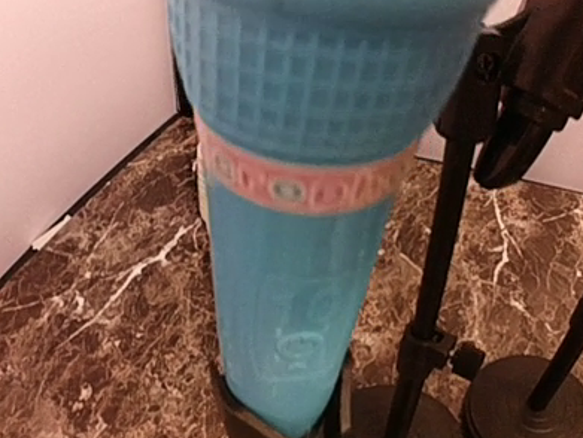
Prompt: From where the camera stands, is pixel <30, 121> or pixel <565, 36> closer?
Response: pixel <565, 36>

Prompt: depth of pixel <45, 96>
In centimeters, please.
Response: 53.9

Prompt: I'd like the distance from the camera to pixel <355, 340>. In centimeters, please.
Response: 43.5

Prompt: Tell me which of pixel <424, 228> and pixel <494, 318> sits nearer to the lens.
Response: pixel <494, 318>

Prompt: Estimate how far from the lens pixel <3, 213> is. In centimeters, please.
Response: 51.7

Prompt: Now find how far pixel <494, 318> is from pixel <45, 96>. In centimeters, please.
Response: 53.9

